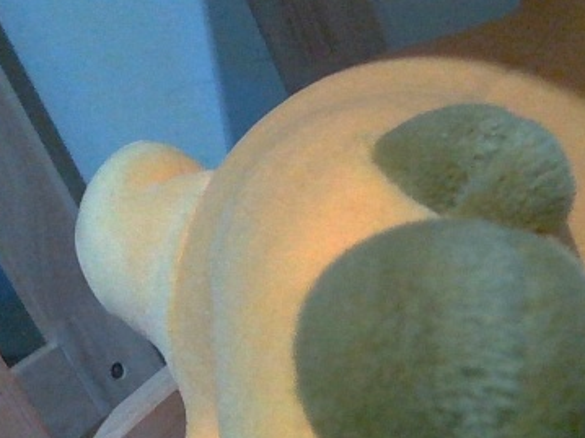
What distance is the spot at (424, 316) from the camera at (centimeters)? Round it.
Maybe 5 centimeters.
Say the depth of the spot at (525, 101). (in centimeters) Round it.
It's about 12 centimeters away.
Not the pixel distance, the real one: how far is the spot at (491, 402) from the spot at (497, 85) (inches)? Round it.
Around 3 inches.
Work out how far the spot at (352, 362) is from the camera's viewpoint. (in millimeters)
Approximately 52 millimeters.
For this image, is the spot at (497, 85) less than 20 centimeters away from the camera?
yes
